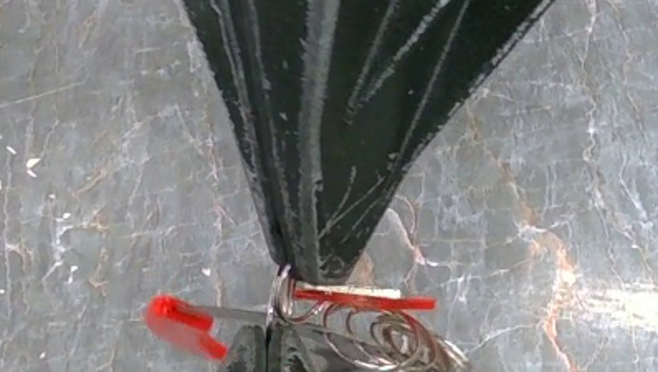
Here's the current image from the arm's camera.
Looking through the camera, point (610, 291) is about 0.319 meters away.
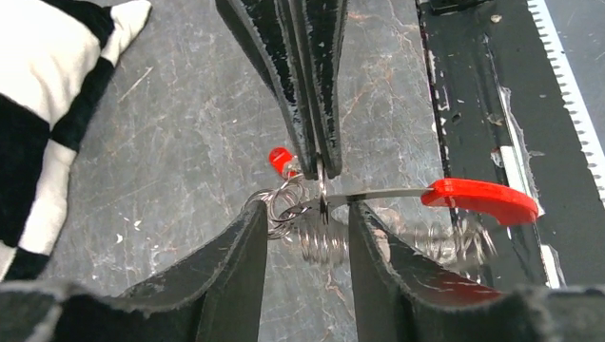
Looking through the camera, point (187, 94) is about 0.535 meters away.
